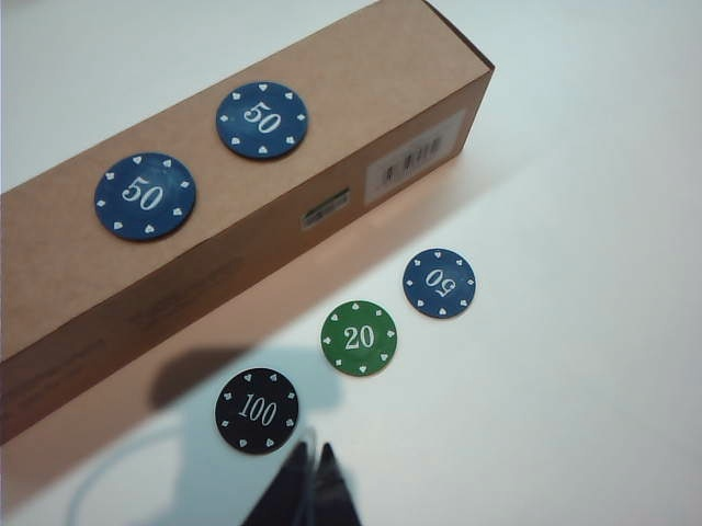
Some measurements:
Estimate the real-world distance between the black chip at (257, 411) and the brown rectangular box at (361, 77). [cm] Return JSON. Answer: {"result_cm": 16.4}
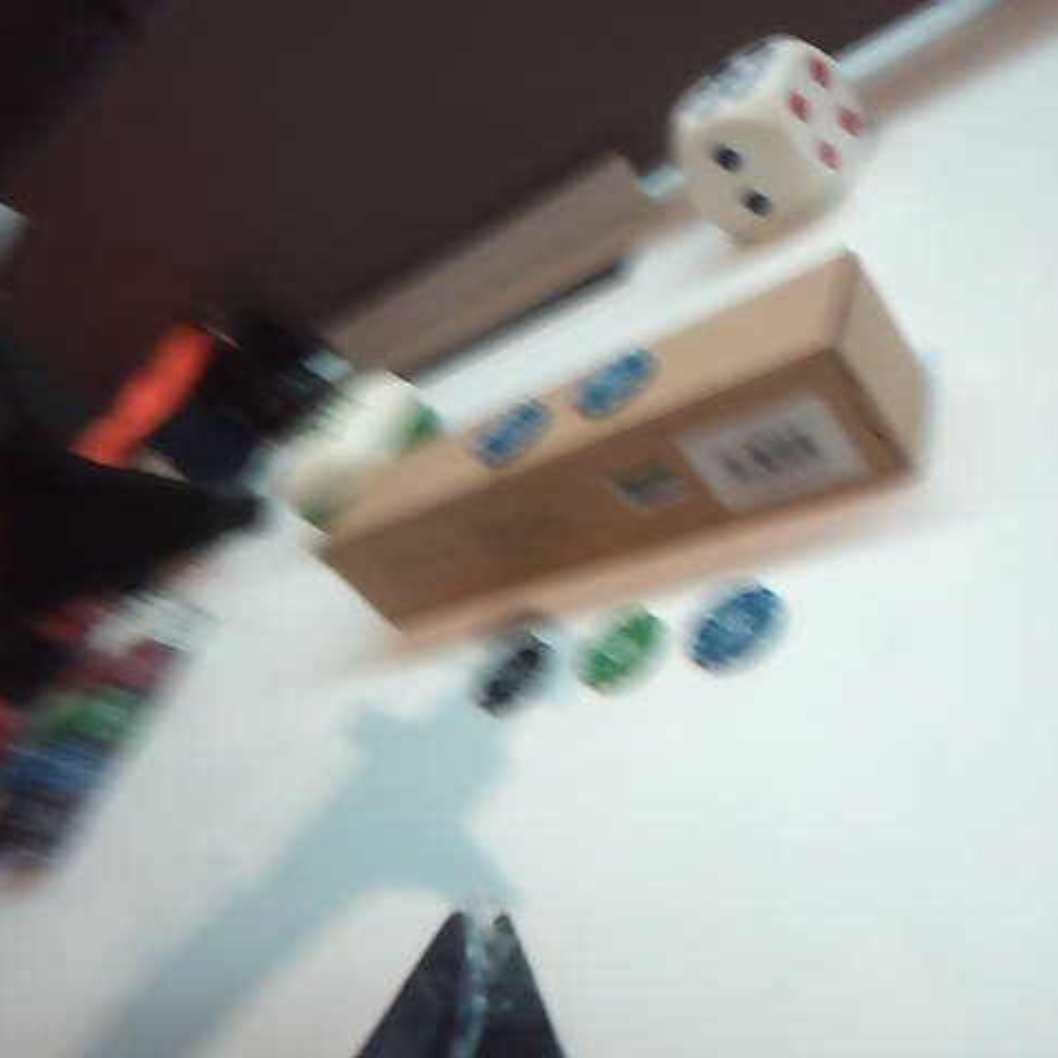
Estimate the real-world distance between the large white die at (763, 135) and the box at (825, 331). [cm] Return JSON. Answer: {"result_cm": 26.6}
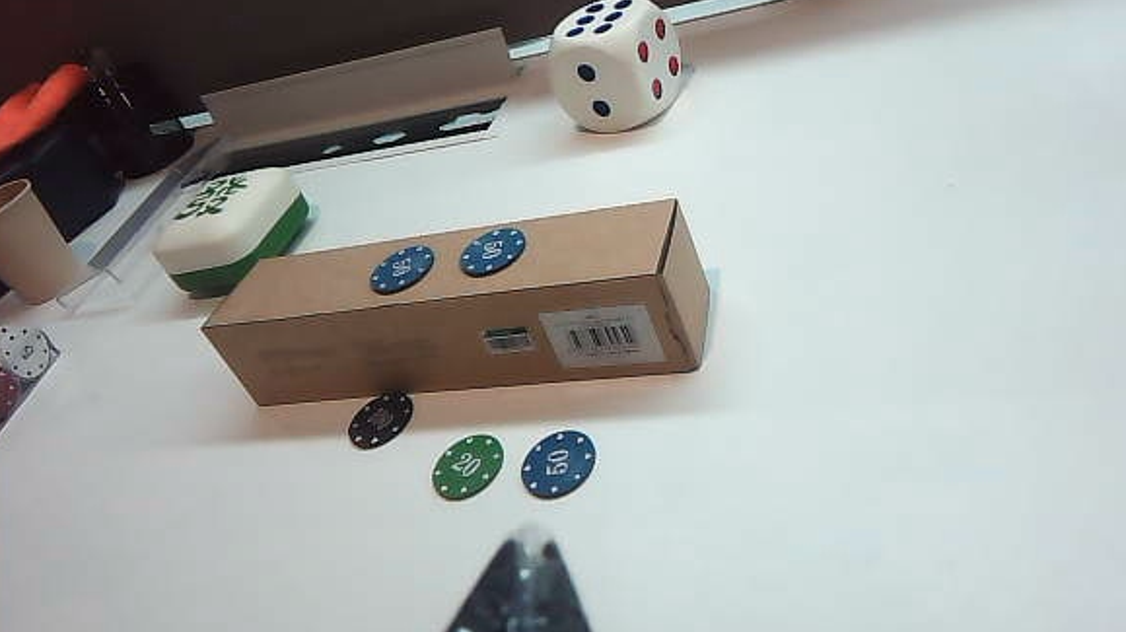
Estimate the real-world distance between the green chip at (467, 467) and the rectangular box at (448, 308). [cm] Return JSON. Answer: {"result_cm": 8.3}
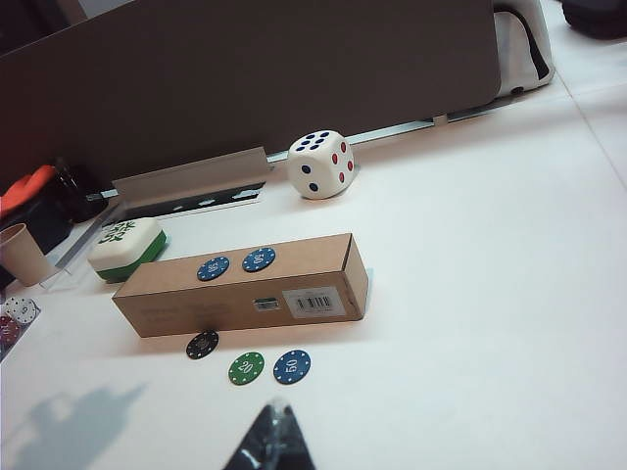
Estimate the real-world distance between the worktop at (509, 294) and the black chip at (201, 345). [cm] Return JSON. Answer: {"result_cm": 33.5}
